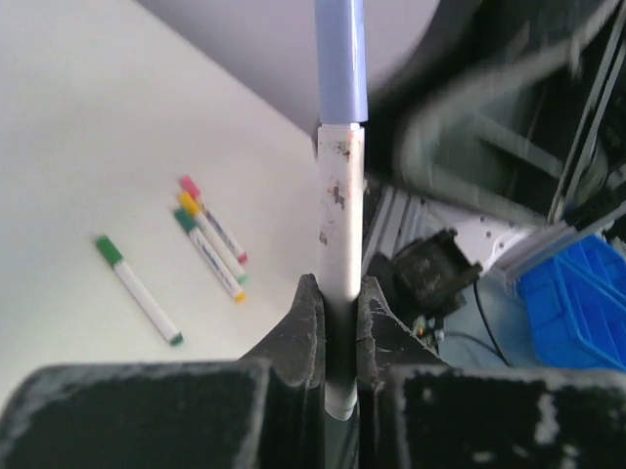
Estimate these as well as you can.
more distant: the spot at (23, 92) or the spot at (369, 220) = the spot at (369, 220)
camera-to-spot at (223, 326) distance = 0.423 metres
farther target (the spot at (531, 20), the spot at (33, 151)) = the spot at (33, 151)
the spot at (576, 169) camera distance = 0.161 metres
